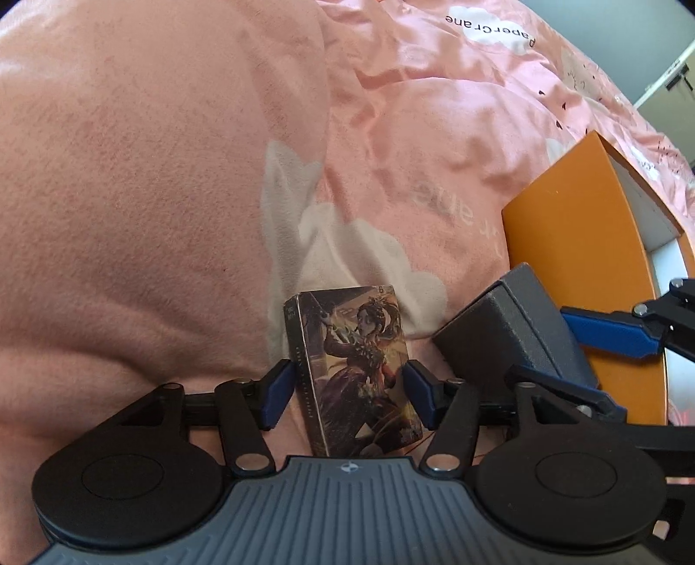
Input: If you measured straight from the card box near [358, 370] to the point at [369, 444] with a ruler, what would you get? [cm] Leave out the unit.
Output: 3.5
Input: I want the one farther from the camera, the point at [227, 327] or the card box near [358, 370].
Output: card box near [358, 370]
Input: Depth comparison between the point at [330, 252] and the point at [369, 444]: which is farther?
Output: point at [330, 252]
